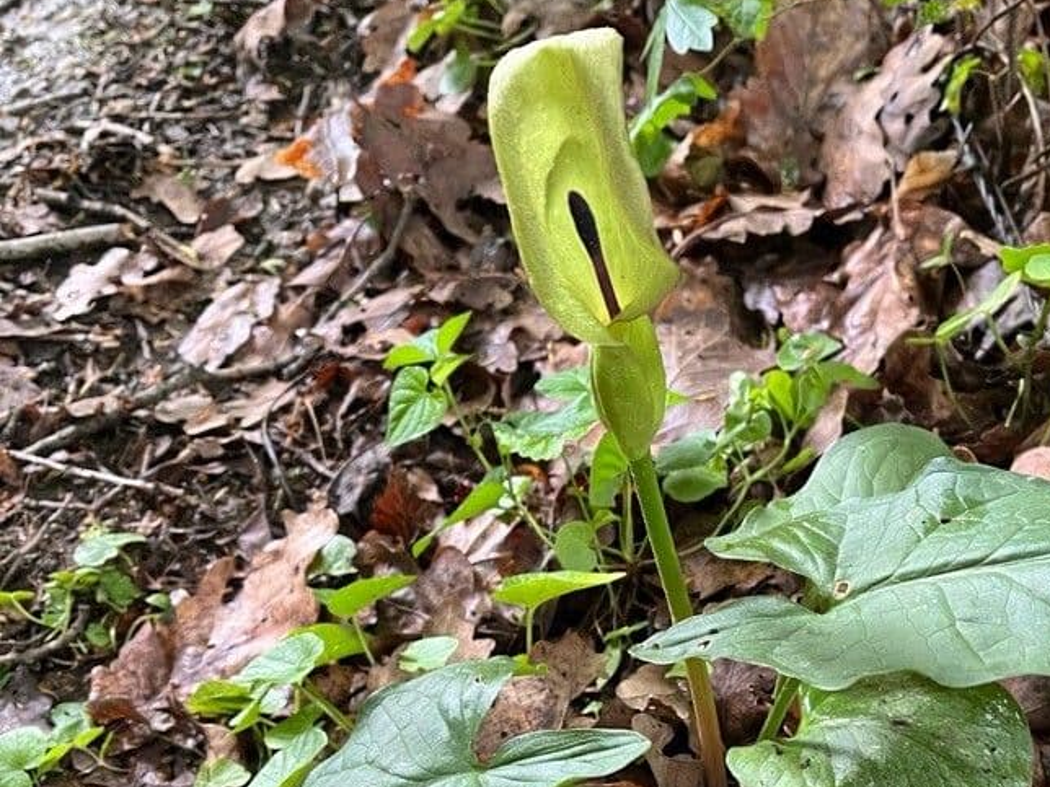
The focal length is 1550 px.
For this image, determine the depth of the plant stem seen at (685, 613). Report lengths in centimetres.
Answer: 47.6 centimetres
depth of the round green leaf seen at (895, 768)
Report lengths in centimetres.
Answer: 41.2 centimetres
